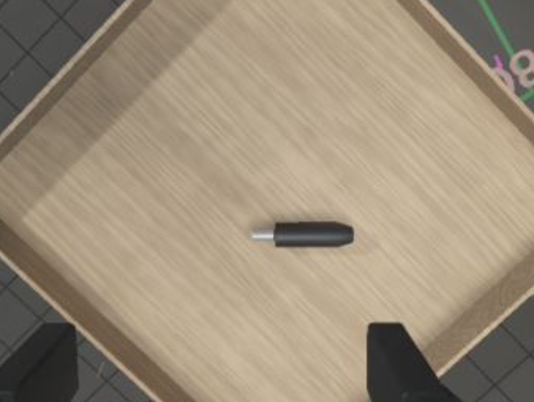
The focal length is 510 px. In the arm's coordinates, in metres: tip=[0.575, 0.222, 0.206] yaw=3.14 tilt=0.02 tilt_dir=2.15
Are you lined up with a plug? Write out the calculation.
Plug: pixel (307, 235)
Where the gripper would land: (237, 232)
Gap right in the picture ≈ 0.031 m
Gap up in the picture ≈ 0.002 m
Picture right, in the arm's axes = (cos(yaw), sin(yaw)) = (cos(3.14), sin(3.14)) = (-1.000, 0.002)
Picture up, in the arm's axes = (-sin(yaw), cos(yaw)) = (-0.002, -1.000)
Move = gap right × picture right + gap up × picture up = 0.031 × (-1.000, 0.002) + 0.002 × (-0.002, -1.000) = (-0.031, -0.002) m
New position = tip + move = (0.575, 0.222) + (-0.031, -0.002) = (0.544, 0.220) m
Length of the move = √((-0.031)² + (-0.002)²) = 0.031 m
Lined up (within 0.02 m)? 0.031 ≥ 0.02, so no
